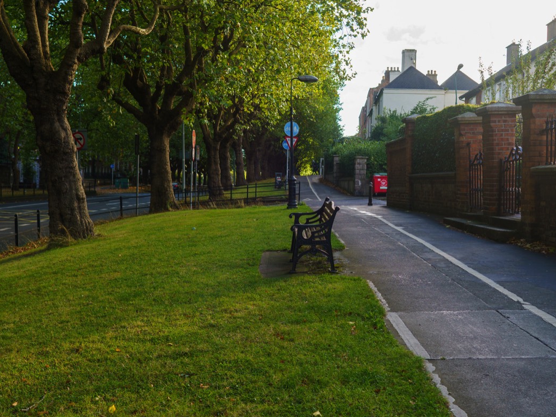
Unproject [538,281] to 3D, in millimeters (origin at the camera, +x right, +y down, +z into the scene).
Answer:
(3484, 973, 7375)

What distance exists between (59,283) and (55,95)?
19.5 ft

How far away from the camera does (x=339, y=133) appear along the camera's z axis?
213 ft

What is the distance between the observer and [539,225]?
10.0 m

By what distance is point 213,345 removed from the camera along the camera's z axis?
4.80m

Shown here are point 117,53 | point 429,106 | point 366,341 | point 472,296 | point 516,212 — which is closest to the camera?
point 366,341

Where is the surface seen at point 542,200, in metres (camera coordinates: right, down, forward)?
(4.76, -0.14, 9.92)

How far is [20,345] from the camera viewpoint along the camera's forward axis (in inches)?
201

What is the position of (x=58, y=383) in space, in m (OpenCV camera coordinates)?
(-1.62, 1.29, 4.12)

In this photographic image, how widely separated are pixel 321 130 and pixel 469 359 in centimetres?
4985

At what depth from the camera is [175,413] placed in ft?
11.6

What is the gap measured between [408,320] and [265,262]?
356cm

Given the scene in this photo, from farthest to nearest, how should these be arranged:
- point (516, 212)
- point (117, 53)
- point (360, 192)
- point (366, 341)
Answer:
point (360, 192) > point (117, 53) > point (516, 212) > point (366, 341)

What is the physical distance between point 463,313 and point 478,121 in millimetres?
9856

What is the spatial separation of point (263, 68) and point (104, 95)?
595 centimetres

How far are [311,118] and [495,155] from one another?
109ft

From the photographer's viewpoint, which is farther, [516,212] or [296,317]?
[516,212]

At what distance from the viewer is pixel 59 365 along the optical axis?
14.6 feet

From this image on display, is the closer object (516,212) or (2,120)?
(516,212)

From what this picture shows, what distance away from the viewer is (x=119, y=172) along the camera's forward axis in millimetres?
76822

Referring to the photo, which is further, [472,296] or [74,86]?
[74,86]

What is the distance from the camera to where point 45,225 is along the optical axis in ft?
65.2

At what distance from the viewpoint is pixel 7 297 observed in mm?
7383
